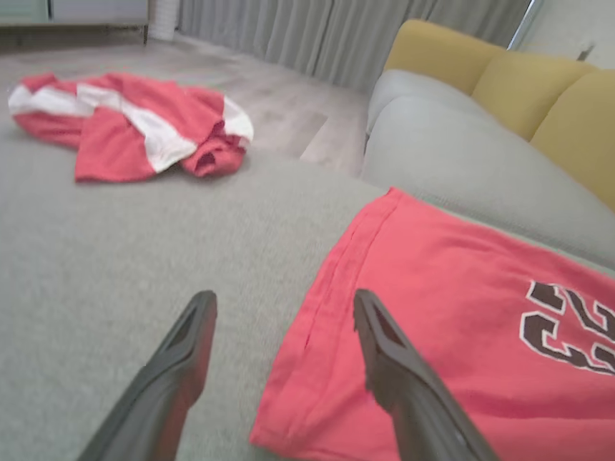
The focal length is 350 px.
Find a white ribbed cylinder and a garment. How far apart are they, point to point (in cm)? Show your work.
White ribbed cylinder: at (166, 23), depth ≈ 275.4 cm
Garment: at (141, 124), depth ≈ 29.6 cm
Offset in the image plane ≈ 205.5 cm
Depth offset = 275.4 − 29.6 = 245.8 cm
Straight-line distance = √(offset in the image plane² + depth offset²) = √(205.5² + 245.8²) = 320.4 cm
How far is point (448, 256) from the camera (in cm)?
28.3
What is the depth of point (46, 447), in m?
0.136
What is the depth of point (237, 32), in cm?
330.5
